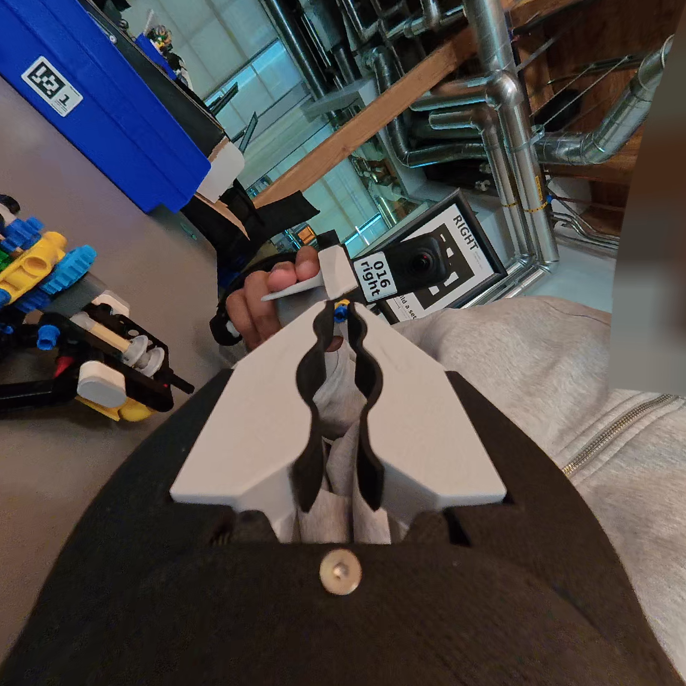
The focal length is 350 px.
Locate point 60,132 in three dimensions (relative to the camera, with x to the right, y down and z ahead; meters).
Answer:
(-0.298, -0.222, 0.363)

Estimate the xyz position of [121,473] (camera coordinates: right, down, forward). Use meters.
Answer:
(-0.044, 0.026, 0.069)

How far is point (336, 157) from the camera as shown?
2723 millimetres

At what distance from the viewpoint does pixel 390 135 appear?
12.754 ft

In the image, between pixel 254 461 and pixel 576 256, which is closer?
pixel 254 461

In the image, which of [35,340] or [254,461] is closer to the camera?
[254,461]

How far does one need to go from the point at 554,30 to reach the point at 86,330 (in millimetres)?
3823

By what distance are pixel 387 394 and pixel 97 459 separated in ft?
0.447

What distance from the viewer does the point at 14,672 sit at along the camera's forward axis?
0.045 m

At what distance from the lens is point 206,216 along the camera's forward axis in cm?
186.4

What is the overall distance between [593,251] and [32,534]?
12.403 feet

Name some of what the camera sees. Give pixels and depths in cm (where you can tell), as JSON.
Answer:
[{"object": "partly built lego model", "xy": [46, 325], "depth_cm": 12.2}, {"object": "small blue pin", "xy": [339, 314]}, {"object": "blue bin", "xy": [68, 72], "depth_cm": 33.6}]

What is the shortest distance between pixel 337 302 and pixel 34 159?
1.004 feet

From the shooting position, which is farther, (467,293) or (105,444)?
(467,293)

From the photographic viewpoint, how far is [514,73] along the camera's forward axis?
218.9 cm

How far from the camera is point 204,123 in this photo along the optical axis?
0.428 metres

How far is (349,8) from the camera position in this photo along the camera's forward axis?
3549mm

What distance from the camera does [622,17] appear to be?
7.296 feet
